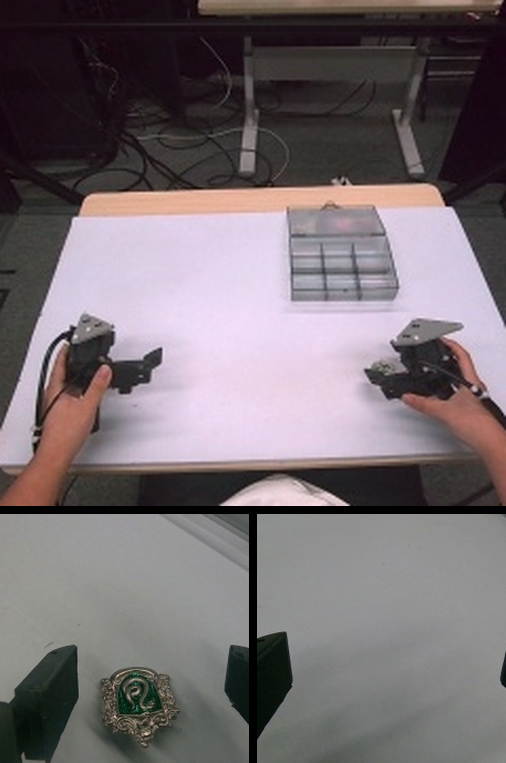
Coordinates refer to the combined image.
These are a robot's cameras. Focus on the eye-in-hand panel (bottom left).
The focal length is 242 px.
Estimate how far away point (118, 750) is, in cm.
10.7
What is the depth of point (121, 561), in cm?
15.6
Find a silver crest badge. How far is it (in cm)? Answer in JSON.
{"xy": [137, 703], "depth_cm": 10.7}
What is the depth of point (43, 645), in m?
0.127
